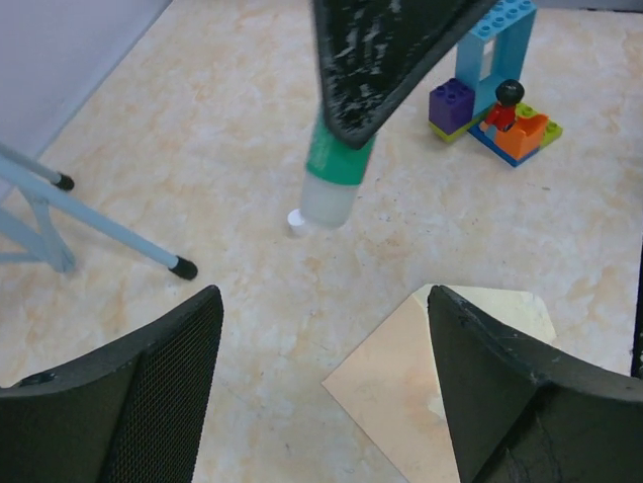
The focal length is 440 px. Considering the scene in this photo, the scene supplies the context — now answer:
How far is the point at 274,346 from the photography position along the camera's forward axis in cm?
39.3

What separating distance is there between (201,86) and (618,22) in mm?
532

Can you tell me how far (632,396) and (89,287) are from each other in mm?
497

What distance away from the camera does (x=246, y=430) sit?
0.361m

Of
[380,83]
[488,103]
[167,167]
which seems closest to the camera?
[380,83]

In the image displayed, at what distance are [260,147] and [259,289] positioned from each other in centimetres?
18.5

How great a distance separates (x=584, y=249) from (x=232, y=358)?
1.086ft

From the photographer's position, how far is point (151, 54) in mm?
664

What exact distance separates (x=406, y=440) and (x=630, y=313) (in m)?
0.210

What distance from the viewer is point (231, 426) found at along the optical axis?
365 mm

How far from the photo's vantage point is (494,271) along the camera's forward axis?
0.390 m

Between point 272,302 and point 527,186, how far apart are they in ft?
0.897

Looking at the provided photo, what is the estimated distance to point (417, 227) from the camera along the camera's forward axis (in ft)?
1.401

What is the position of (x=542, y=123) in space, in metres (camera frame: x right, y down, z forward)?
(0.210, -0.112, 0.409)

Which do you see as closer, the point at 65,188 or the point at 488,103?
the point at 488,103

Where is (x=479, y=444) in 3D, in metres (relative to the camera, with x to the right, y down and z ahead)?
(0.036, 0.047, 0.100)

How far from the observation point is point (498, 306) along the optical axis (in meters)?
0.357

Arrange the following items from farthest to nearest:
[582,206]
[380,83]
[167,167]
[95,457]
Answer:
[167,167] > [582,206] > [380,83] > [95,457]

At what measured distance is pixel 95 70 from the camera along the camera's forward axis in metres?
0.664

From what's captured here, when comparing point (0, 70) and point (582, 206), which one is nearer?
point (582, 206)

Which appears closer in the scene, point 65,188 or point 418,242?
point 418,242

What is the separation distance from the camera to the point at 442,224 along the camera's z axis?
42.4 cm

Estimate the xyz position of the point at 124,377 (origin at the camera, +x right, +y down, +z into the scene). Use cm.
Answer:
(-3.5, 2.4, 7.8)
